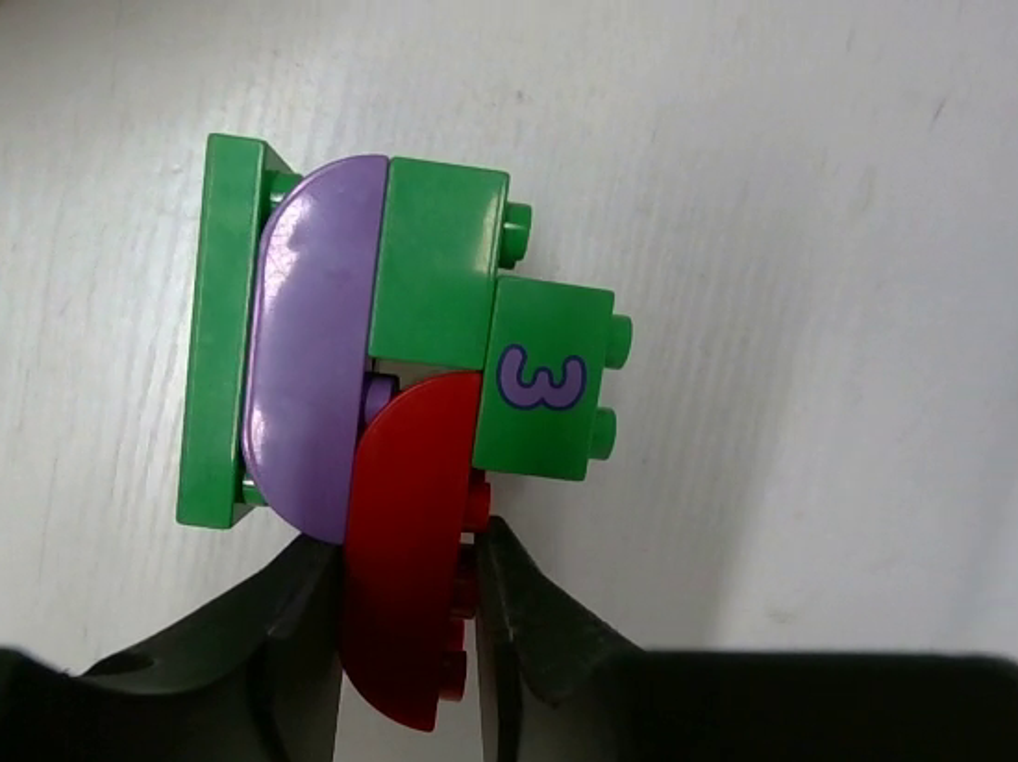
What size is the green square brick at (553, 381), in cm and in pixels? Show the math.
Physical size ≈ 3.1 cm
Endpoints: (540, 473), (568, 285)
Size in pixels = √((568 - 540)² + (473 - 285)²) = 190 px
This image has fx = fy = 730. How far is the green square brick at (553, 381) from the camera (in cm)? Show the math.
Distance = focal length × physical size / size in pixels = 730 × 3.1 / 190 = 11.9 cm
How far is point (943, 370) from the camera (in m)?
0.173
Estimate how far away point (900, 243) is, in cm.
16.9
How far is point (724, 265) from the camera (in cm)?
16.9
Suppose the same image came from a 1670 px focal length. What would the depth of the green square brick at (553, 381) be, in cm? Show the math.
Distance = focal length × physical size / size in pixels = 1670 × 3.1 / 190 = 27.2 cm
